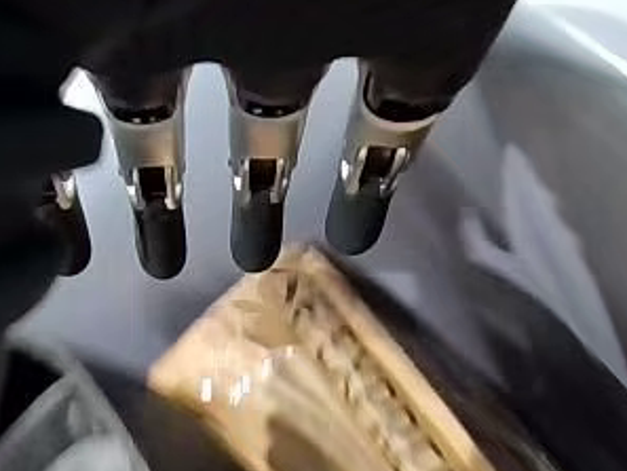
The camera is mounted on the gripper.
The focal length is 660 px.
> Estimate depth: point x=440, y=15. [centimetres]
8.5 centimetres
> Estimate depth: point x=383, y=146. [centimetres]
14.0 centimetres
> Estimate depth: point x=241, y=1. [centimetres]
7.4 centimetres
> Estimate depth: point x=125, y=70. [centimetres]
8.6 centimetres
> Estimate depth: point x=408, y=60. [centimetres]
9.6 centimetres
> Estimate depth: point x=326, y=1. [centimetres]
7.8 centimetres
